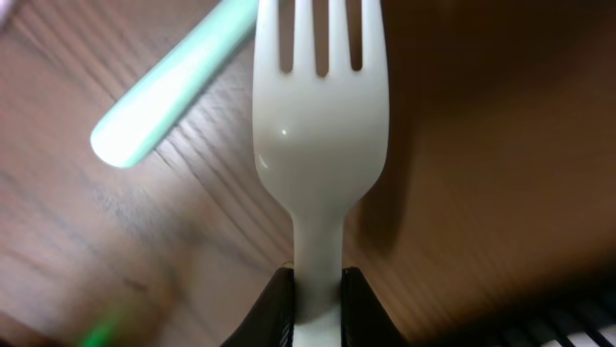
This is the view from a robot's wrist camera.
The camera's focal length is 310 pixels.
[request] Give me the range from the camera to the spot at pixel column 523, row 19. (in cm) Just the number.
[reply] 11.2
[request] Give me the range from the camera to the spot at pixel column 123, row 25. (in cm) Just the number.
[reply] 11.6
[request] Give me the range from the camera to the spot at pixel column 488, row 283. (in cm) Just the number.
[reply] 17.4
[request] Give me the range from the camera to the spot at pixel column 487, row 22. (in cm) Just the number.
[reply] 11.3
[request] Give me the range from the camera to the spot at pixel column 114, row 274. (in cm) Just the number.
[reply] 17.6
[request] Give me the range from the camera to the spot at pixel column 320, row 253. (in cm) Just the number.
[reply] 9.0
